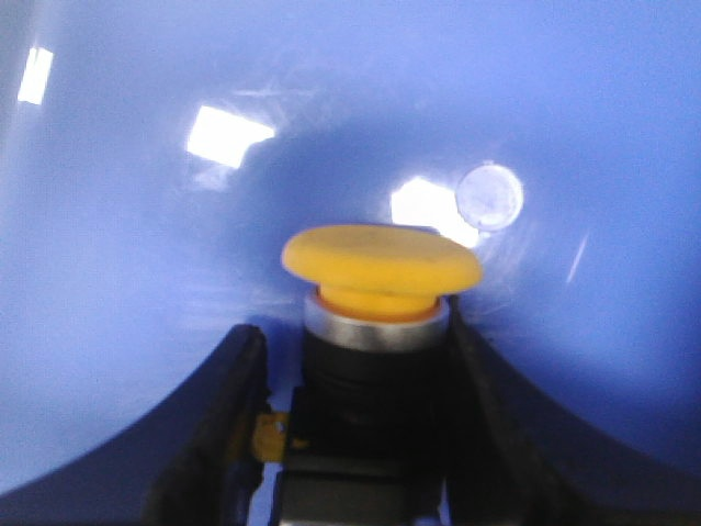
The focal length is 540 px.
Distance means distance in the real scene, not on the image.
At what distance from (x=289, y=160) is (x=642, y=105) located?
3.07 inches

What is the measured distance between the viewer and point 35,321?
126 mm

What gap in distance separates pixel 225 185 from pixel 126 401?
2.21 inches

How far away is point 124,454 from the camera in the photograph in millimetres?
65

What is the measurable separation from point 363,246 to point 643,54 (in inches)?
2.90

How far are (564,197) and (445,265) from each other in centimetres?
3.8

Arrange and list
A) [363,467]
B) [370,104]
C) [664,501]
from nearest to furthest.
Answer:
[664,501], [363,467], [370,104]

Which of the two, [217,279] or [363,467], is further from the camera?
[217,279]

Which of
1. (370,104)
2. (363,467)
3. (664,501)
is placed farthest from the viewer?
(370,104)

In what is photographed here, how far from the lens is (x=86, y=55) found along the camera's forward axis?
0.384ft

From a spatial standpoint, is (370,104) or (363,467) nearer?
(363,467)

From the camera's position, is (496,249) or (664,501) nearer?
(664,501)

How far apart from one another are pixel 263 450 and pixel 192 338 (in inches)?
2.58

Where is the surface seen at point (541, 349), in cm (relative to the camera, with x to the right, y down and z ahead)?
(4.4, 2.0, 12.6)

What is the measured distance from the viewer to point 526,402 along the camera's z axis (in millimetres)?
84

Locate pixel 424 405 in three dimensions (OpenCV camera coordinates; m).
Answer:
(0.013, 0.025, 0.096)

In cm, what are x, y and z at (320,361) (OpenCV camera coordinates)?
(-0.6, 1.8, 10.1)

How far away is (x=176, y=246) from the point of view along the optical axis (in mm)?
124

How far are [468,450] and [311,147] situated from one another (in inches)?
2.92

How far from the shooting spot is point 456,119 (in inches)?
4.66

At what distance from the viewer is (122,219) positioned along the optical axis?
4.84 inches

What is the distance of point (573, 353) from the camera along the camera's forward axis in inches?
4.95

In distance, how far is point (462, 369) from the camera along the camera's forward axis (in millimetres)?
96
